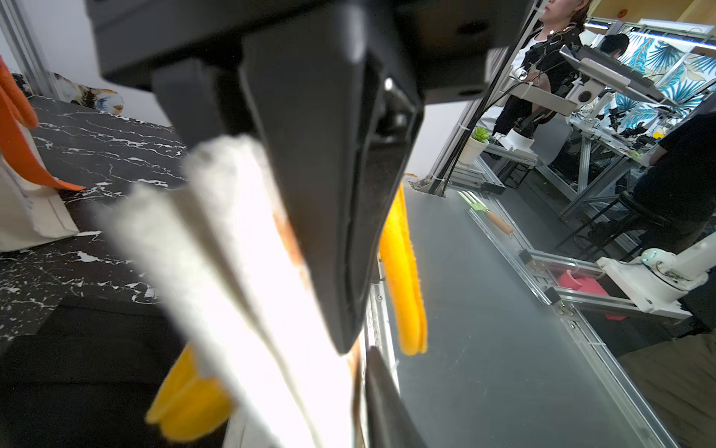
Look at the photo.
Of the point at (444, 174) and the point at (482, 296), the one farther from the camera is the point at (444, 174).
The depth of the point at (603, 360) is 507 millimeters.
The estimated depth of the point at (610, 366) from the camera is 503 millimeters.
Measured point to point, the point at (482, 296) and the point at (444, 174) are 353 millimeters apart.
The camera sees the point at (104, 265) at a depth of 354 millimeters.
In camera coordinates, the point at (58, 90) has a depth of 617 millimeters.
